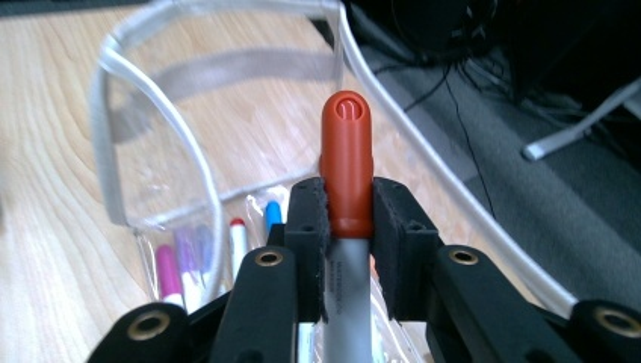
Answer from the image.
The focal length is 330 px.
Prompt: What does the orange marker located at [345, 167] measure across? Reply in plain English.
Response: The orange marker located at [345, 167]: about 19 millimeters.

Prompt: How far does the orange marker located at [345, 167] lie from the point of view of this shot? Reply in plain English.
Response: It's about 109 millimeters away.

